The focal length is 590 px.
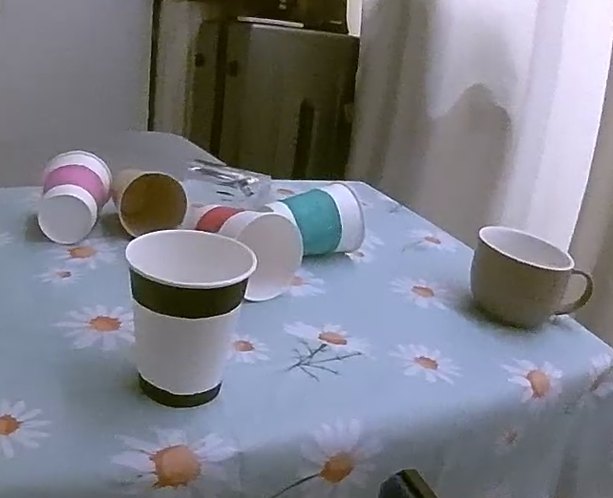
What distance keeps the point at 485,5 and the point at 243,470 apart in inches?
45.67

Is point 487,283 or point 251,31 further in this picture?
point 251,31

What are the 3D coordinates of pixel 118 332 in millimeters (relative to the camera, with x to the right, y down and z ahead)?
(-135, 60, 409)

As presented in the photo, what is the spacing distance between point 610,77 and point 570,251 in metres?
0.318

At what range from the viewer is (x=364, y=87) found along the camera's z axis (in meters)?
1.416

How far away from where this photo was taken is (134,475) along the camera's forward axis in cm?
28.5

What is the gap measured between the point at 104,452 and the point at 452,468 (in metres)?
0.255

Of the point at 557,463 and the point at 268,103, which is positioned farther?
the point at 268,103

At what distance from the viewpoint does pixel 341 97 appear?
57.64 inches

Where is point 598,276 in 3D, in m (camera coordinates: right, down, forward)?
(0.530, 0.033, 0.967)

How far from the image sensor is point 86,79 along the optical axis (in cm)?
163.0

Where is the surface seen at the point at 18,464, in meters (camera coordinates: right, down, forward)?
(-0.147, 0.113, 0.267)

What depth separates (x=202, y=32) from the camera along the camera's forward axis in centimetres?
147.7

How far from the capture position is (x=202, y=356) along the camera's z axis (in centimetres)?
33.0

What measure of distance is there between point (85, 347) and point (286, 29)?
3.692 feet

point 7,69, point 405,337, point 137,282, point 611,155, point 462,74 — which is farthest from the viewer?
point 7,69

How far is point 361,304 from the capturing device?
1.703 ft

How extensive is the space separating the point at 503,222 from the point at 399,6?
551 millimetres

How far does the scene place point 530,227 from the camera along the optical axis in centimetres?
113.2

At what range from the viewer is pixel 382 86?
138.5cm

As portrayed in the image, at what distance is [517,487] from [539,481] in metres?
0.037

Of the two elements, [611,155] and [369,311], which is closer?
[369,311]

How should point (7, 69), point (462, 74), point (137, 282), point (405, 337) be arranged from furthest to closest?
point (7, 69) > point (462, 74) > point (405, 337) > point (137, 282)
